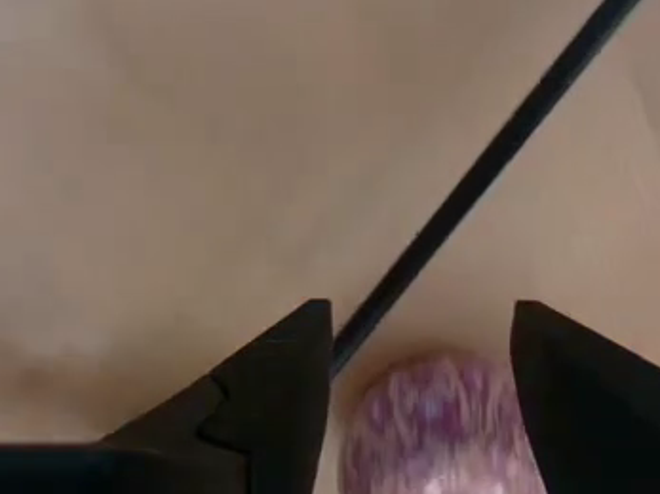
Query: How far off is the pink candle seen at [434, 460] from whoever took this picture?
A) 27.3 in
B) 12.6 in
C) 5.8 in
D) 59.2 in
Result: C
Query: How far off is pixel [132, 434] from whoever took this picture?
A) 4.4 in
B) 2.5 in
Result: B
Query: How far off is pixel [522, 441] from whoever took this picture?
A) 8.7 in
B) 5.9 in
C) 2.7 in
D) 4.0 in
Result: B
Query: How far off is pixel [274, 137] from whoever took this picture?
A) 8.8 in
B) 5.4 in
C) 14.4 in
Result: B
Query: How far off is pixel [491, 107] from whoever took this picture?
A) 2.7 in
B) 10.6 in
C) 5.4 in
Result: C
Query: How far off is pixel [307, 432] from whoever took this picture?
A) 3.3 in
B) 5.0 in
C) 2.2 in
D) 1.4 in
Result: A
